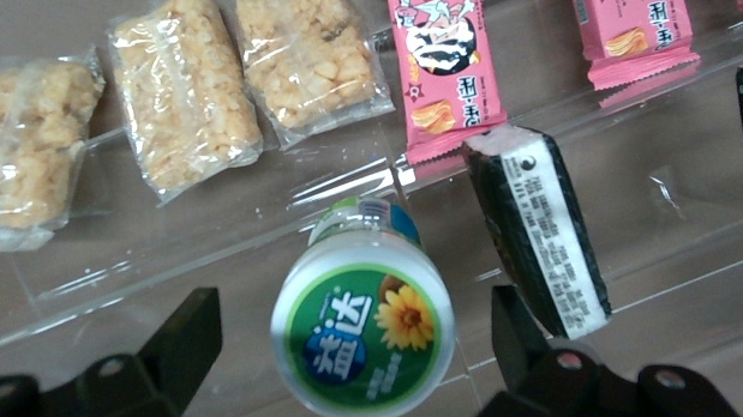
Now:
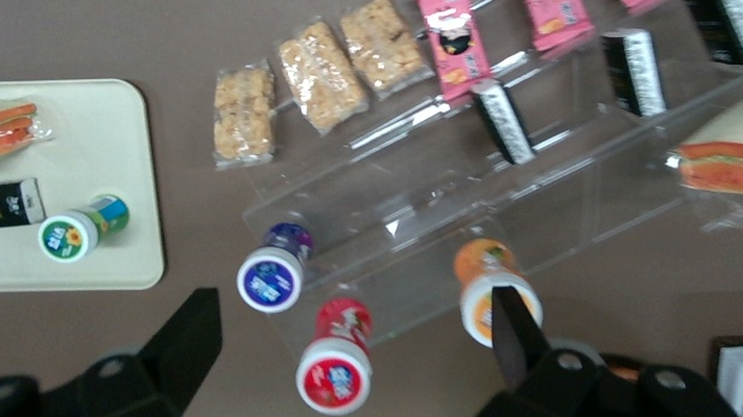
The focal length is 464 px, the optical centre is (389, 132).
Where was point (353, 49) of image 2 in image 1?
[249, 46]
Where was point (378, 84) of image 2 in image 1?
[283, 116]
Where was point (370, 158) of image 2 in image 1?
[264, 252]
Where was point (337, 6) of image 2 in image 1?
out of view
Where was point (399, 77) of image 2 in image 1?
[324, 106]
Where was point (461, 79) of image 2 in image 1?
[446, 125]
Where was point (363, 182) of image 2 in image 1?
[245, 295]
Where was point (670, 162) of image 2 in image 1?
out of view
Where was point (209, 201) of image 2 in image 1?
out of view
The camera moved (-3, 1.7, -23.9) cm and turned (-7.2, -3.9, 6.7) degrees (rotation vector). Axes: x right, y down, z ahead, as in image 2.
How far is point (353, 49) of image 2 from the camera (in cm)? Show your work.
Match in image 1: (249, 46)
Lens distortion: small
With the camera's turn undone = (249, 46) rotated by (7.2, 3.9, -6.7) degrees = (267, 2)
Shift in x = 267 − 353 = -86 px
Pixels from centre = 267 − 389 = -122 px
Depth = (focal length × move right − pixels from centre × move ahead) ÷ shift = (464 × (-3) − (-122) × (-23.9)) ÷ (-86) = (-1392 − 2915.8) ÷ (-86) = -4307.8 ÷ (-86) = 50.1 cm
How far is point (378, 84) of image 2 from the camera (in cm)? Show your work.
Match in image 1: (283, 116)
Lens distortion: small
With the camera's turn undone = (283, 116) rotated by (7.2, 3.9, -6.7) degrees = (310, 68)
Shift in x = 310 − 378 = -68 px
Pixels from centre = 310 − 389 = -79 px
Depth = (focal length × move right − pixels from centre × move ahead) ÷ shift = (464 × (-3) − (-79) × (-23.9)) ÷ (-68) = (-1392 − 1888.1) ÷ (-68) = -3280.1 ÷ (-68) = 48.2 cm
